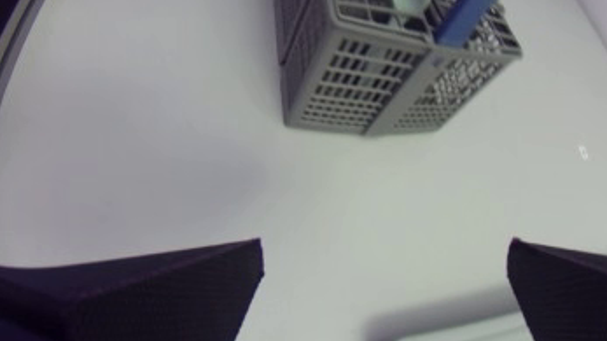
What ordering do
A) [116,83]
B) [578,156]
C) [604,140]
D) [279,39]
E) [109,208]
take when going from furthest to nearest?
[604,140]
[578,156]
[279,39]
[116,83]
[109,208]

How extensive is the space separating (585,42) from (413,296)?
0.598 m

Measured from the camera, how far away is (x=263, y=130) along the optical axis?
0.301m

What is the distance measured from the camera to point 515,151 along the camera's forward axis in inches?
14.46

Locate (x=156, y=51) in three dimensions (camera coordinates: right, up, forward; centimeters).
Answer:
(-12.6, 9.5, 30.6)

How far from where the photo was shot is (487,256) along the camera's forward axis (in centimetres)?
30.2

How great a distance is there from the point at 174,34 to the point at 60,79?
0.107m

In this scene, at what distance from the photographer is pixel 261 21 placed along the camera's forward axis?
35.0cm

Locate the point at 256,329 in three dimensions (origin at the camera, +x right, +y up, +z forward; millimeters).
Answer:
(-33, -99, 236)

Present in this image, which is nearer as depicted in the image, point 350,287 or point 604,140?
point 350,287

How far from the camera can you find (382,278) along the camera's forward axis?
272 mm

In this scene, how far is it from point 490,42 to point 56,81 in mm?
327

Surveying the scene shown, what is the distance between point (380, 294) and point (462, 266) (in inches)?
3.03

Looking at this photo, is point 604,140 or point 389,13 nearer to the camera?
point 389,13

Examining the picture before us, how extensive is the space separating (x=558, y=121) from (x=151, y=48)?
1.506 feet

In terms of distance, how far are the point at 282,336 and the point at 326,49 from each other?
17.8 cm

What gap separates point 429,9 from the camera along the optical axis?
227 mm

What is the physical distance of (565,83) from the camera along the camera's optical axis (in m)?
0.464

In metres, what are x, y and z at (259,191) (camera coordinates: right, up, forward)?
(-0.031, -0.015, 0.279)

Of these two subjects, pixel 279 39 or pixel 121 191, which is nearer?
pixel 121 191

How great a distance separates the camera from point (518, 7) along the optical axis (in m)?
0.518

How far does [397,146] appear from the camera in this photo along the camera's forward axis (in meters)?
0.329

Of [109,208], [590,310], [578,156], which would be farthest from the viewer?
[578,156]
